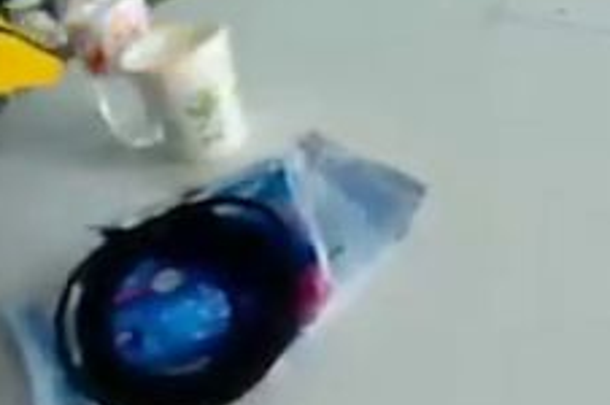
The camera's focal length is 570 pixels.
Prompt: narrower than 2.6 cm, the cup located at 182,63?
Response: No

